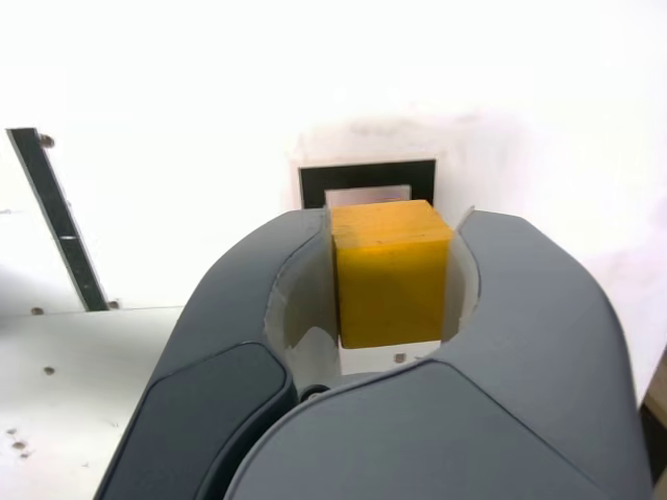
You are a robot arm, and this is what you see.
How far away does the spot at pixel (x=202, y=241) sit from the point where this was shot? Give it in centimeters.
31.0 cm
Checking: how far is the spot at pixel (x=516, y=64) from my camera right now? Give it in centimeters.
25.9 cm
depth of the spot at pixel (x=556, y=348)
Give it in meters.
0.064 m
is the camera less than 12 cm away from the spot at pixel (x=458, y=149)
nope
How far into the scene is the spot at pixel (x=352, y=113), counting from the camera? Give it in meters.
0.270 m
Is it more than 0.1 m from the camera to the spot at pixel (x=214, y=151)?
yep
